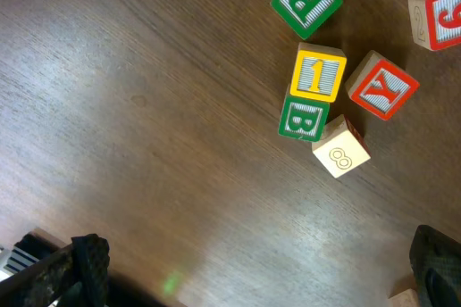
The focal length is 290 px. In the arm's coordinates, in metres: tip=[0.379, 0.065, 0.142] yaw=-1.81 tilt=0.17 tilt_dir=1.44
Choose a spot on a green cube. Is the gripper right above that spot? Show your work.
Green cube: at (305, 112)
Going straight down, the gripper lands at: (278, 116)
Offset right in the picture: about 0.018 m
Offset up in the picture: about 0.005 m
Picture right, in the arm's axes = (cos(yaw), sin(yaw)) = (cos(-1.81), sin(-1.81)) = (-0.237, -0.972)
Picture up, in the arm's axes = (-sin(yaw), cos(yaw)) = (0.972, -0.237)
Move = offset right * picture right + offset up * picture up = 0.018 * (-0.237, -0.972) + 0.005 * (0.972, -0.237) = (0.001, -0.019) m
Goal = tip + move = (0.379, 0.065) + (0.001, -0.019) = (0.380, 0.046) m
Distance to move = sqrt(0.001^2 + (-0.019)^2) = 0.019 m
Lined up (within 0.02 m)? 0.019 < 0.02, so yes
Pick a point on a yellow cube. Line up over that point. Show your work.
Yellow cube: at (320, 61)
Going straight down, the gripper lands at: (278, 116)
Offset right in the picture: about 0.024 m
Offset up in the picture: about 0.040 m
Picture right, in the arm's axes = (cos(yaw), sin(yaw)) = (cos(-1.81), sin(-1.81)) = (-0.237, -0.972)
Picture up, in the arm's axes = (-sin(yaw), cos(yaw)) = (0.972, -0.237)
Move = offset right * picture right + offset up * picture up = 0.024 * (-0.237, -0.972) + 0.040 * (0.972, -0.237) = (0.033, -0.033) m
Goal = tip + move = (0.379, 0.065) + (0.033, -0.033) = (0.412, 0.032) m
Distance to move = sqrt(0.033^2 + (-0.033)^2) = 0.047 m
Lined up before moving (within 0.02 m)? 0.047 >= 0.02, so no
